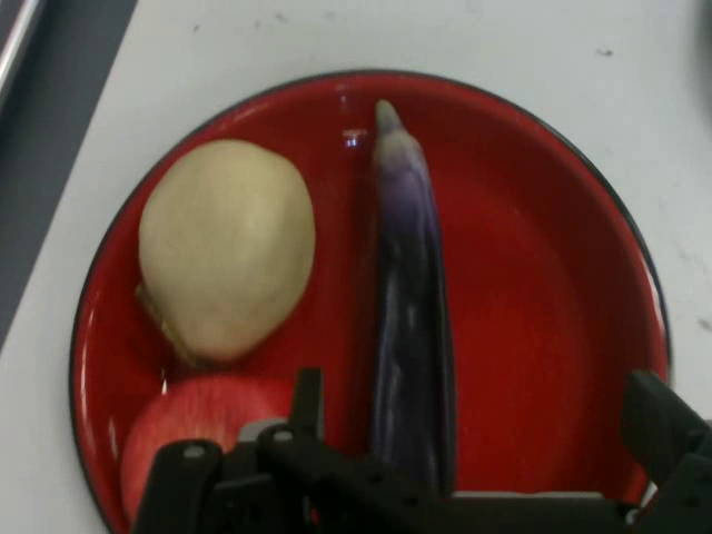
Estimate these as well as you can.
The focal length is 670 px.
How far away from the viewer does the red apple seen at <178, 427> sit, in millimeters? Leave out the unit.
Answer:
256
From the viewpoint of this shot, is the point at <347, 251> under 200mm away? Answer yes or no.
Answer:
No
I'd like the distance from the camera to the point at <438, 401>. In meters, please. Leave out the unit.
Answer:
0.273
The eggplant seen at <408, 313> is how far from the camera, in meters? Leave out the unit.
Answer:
0.279
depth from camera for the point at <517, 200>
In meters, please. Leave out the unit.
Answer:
0.311
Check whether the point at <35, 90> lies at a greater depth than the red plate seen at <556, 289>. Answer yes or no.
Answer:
Yes
